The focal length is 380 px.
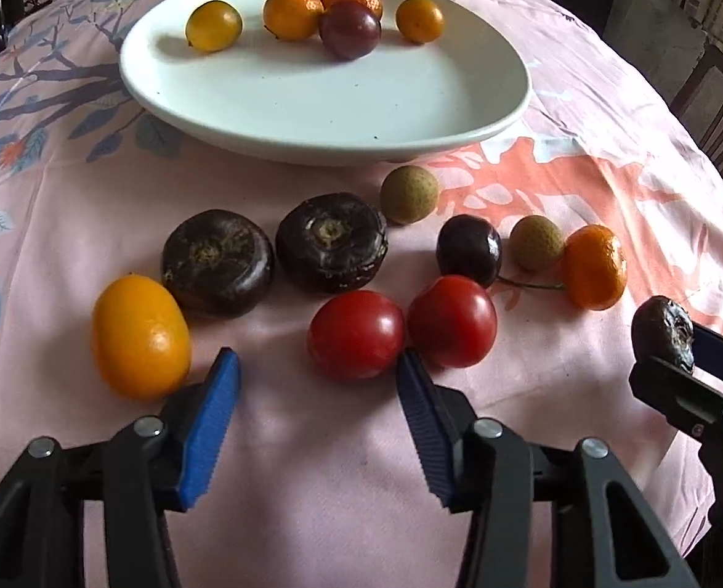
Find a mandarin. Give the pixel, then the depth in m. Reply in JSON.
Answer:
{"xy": [593, 268], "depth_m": 0.139}

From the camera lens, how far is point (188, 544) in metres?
0.093

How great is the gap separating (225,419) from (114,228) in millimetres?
102

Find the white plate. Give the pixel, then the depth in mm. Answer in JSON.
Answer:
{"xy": [440, 113], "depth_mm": 196}

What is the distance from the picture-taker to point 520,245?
154 mm

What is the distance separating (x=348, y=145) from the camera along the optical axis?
13.1cm

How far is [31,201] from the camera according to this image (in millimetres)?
136

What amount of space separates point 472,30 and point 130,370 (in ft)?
0.986

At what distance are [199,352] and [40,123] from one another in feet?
0.662

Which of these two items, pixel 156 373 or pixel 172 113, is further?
pixel 172 113

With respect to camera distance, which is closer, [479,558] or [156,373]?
[479,558]

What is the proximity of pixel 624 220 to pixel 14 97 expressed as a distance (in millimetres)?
453

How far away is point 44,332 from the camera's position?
0.113 meters

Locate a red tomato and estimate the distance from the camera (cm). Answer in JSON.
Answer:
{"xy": [356, 334], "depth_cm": 11.4}

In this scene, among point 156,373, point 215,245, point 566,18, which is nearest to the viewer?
point 156,373

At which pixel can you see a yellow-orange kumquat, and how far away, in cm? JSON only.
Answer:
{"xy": [141, 344], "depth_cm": 9.5}

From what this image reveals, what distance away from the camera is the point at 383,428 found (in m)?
0.123

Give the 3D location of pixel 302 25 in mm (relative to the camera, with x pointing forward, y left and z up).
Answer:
(193, 33, 169)

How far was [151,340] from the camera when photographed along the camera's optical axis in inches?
3.81

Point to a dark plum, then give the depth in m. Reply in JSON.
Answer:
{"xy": [470, 249], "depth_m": 0.141}

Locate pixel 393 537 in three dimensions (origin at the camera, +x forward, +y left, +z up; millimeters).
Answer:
(105, -13, -80)

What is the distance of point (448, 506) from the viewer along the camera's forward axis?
0.230 ft
